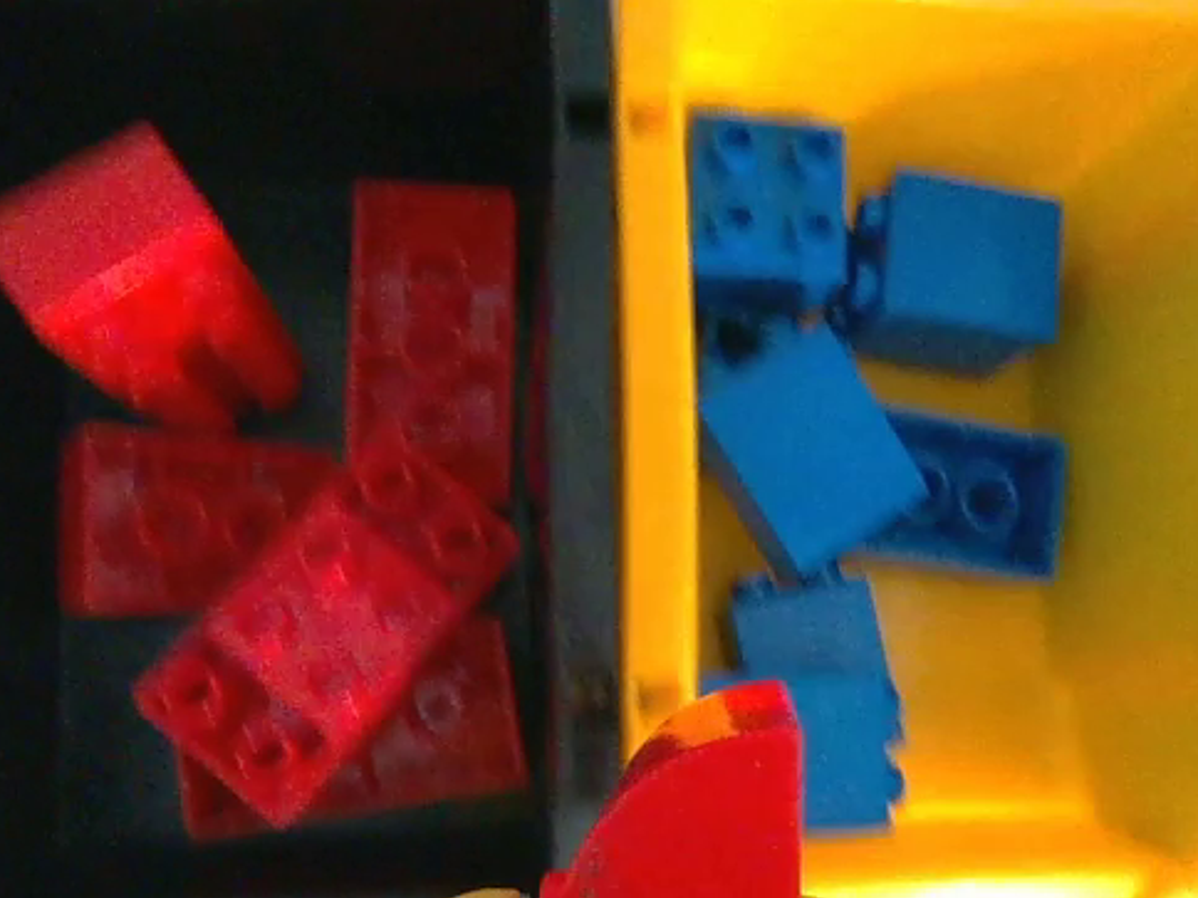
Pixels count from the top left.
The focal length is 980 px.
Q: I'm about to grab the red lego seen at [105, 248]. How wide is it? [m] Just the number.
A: 0.031
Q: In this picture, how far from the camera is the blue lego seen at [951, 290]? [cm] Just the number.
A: 20.1
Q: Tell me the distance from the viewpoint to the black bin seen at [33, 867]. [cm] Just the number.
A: 18.8
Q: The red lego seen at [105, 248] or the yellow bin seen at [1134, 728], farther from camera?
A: yellow bin
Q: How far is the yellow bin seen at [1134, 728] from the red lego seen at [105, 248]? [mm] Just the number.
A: 208
